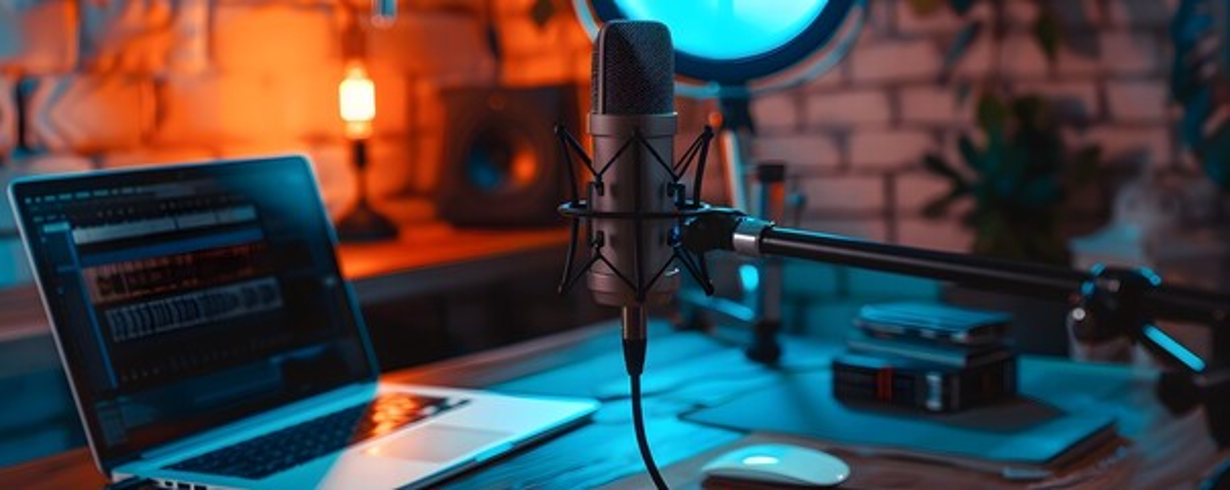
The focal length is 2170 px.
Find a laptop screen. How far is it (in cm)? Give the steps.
Location: (190, 297)
Opposite edges: (35, 268), (362, 329)
Apparent size = √((362 - 35)² + (329 - 268)²) = 333 px
True size ≈ 25.1 cm
Distance from the camera = focal length · true size / apparent size = 2170 · 25.1 / 333 = 163.6 cm
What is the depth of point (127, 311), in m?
1.59
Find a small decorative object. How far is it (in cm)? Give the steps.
Location: (357, 137)
Opposite edges: (353, 64), (366, 239)
Apparent size = √((366 - 353)² + (239 - 64)²) = 175 px
True size ≈ 23.0 cm
Distance from the camera = focal length · true size / apparent size = 2170 · 23.0 / 175 = 285.2 cm
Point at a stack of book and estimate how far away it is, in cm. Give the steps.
Location: (927, 358)
Opposite edges: (833, 360), (1014, 356)
Apparent size = √((1014 - 833)² + (360 - 356)²) = 181 px
True size ≈ 14.5 cm
Distance from the camera = focal length · true size / apparent size = 2170 · 14.5 / 181 = 173.8 cm
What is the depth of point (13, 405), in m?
2.10
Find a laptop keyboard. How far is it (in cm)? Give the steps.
Location: (317, 437)
Opposite edges: (168, 468), (466, 401)
Apparent size = √((466 - 168)² + (468 - 401)²) = 305 px
True size ≈ 22.4 cm
Distance from the camera = focal length · true size / apparent size = 2170 · 22.4 / 305 = 159.4 cm
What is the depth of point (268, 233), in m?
1.73
